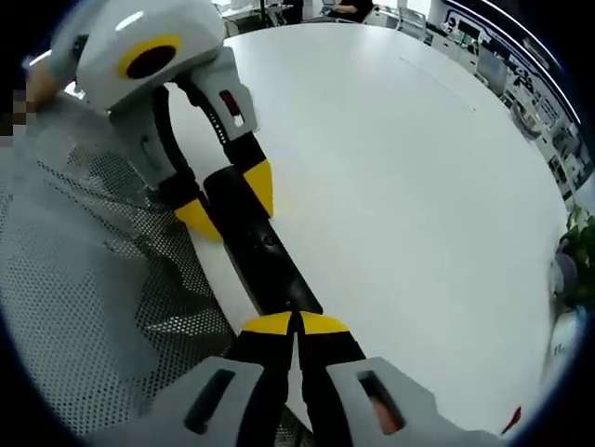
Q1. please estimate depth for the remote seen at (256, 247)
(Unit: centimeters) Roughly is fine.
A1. Roughly 15 centimeters.

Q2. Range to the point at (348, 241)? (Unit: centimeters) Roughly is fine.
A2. Approximately 15 centimeters.

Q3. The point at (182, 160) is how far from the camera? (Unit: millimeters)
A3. That's 119 millimeters.

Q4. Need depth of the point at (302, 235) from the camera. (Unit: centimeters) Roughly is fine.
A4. The depth is 16 centimeters.

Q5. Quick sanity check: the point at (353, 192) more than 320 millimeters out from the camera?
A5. no

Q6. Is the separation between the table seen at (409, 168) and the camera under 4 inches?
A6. no

